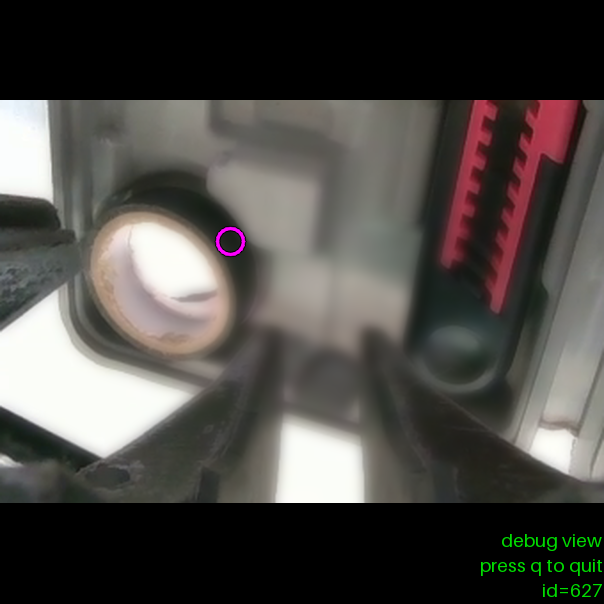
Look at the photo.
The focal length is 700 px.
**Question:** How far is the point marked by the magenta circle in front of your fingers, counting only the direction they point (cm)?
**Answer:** 2.3 centimeters.

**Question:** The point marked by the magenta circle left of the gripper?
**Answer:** Yes.

